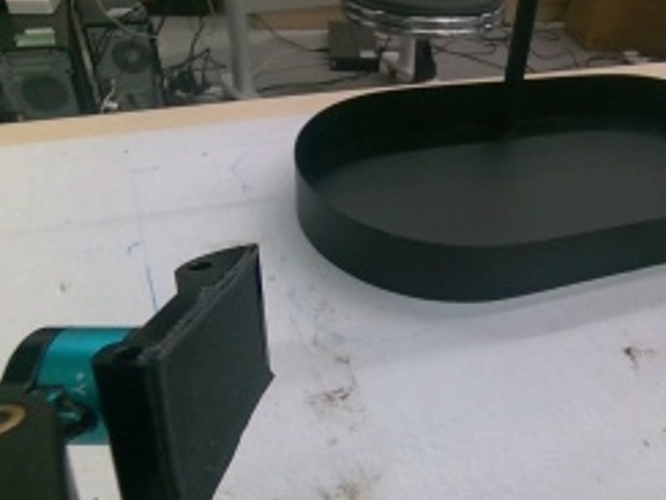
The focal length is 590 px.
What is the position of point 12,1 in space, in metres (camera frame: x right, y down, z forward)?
(-0.686, -0.538, 1.427)

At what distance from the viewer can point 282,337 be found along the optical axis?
0.774ft

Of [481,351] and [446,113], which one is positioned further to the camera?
[446,113]

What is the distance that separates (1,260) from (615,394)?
0.854 ft

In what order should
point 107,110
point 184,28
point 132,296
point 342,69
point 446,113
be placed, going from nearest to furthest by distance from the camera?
1. point 132,296
2. point 446,113
3. point 107,110
4. point 342,69
5. point 184,28

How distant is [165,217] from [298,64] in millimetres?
1967

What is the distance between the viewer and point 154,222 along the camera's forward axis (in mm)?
298

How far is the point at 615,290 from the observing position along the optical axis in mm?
253

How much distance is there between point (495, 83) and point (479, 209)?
0.101 metres

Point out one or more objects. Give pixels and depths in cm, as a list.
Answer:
- tray (555, 195): 31.6 cm

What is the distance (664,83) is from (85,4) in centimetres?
151.6

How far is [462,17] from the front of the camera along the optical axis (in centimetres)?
103.9

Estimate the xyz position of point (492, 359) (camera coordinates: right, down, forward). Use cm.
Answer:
(6.2, 4.3, 22.4)

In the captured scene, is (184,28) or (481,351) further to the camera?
(184,28)

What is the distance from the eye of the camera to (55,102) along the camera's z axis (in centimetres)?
136.1

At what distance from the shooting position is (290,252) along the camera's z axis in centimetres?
27.9

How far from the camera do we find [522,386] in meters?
0.212

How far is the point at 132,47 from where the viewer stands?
1.534 m
